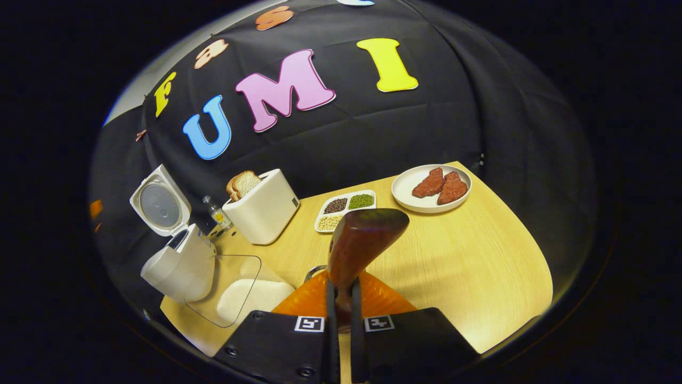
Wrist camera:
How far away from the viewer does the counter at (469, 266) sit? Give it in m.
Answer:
0.18 m
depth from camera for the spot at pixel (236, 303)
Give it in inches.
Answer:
10 in
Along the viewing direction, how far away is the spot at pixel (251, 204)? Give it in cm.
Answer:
39 cm
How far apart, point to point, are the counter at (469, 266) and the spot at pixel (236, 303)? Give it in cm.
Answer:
44 cm
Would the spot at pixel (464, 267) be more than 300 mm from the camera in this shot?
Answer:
Nope
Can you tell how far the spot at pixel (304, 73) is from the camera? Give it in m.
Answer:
0.46 m
